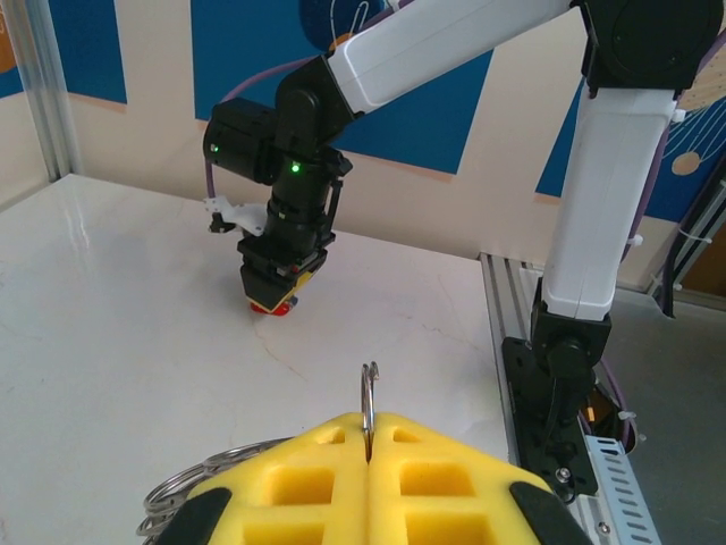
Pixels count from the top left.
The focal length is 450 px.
Input: Say which is nearer to the lens: point (542,303) or point (563,124).
Output: Point (542,303).
Input: what is distance of point (488,211) to the camera
Output: Around 71.3 centimeters.
Input: in the picture how much farther away point (104,94) is than point (638,447)
Output: Around 22.2 centimeters.
Input: In three-dimensional space, how far apart are point (638,447) and point (563,124)?
Output: Around 42.4 centimeters.
Input: Measure point (297,387) to point (542,303), straight line.
Output: Around 25.8 centimeters.
Input: What distance separates point (246,325) from the camera?
Output: Around 52.7 centimeters.
Input: In this photo, does point (297,387) lie less than 20 centimeters from the point the shot was taken from?
Output: No.
